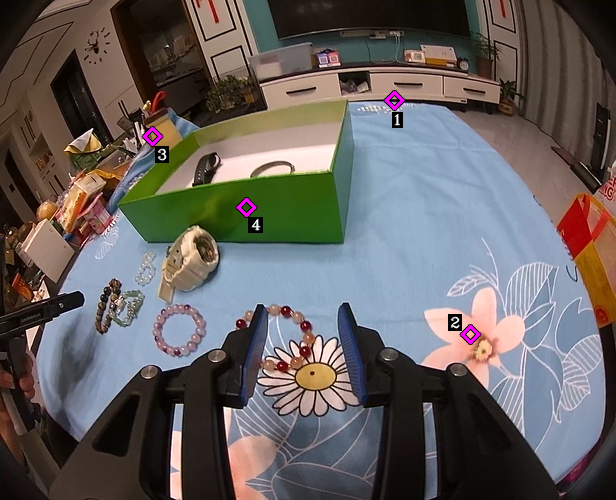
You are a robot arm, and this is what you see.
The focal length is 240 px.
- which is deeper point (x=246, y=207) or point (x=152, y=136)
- The farther one is point (x=152, y=136).
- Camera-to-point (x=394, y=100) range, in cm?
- About 151.4 centimeters from the camera.
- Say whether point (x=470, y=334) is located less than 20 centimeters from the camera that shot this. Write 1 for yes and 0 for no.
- 1
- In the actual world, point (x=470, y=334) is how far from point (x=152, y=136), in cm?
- I get 64.0 centimeters.
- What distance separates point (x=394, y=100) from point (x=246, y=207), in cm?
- About 191.8 centimeters.
